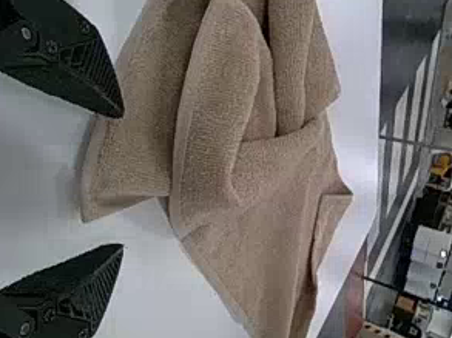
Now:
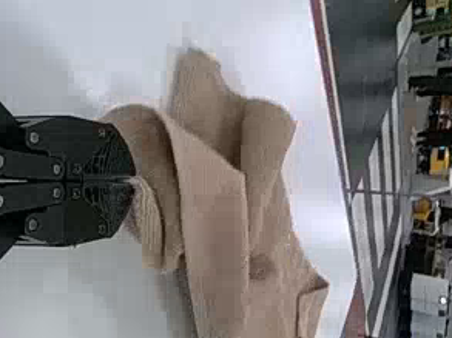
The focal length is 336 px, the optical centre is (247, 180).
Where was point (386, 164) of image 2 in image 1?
[413, 112]
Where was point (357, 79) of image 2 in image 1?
[400, 16]
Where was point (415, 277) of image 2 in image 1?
[421, 229]
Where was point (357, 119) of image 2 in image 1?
[391, 64]
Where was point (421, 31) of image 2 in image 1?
out of view
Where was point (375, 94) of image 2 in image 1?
[414, 39]
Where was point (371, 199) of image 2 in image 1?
[391, 146]
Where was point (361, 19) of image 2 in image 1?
out of view
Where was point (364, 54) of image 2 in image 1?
out of view
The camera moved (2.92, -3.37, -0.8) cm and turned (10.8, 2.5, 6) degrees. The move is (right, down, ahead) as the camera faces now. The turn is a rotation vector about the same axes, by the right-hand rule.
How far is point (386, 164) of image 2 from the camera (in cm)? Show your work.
Match in image 1: (413, 112)
Lens distortion: small
Without the rotation = (413, 112) rotated by (-10.8, -2.5, -6) degrees = (387, 161)
Disparity in y = 161 - 164 = -3 px, too small to triangulate
Depth by eye ≈ 554.9 cm
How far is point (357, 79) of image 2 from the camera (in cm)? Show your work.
Match in image 1: (400, 16)
Lens distortion: small
Without the rotation = (400, 16) rotated by (-10.8, -2.5, -6) degrees = (359, 78)
Disparity in x = 359 - 357 = 2 px, too small to triangulate
Depth by eye ≈ 377.1 cm
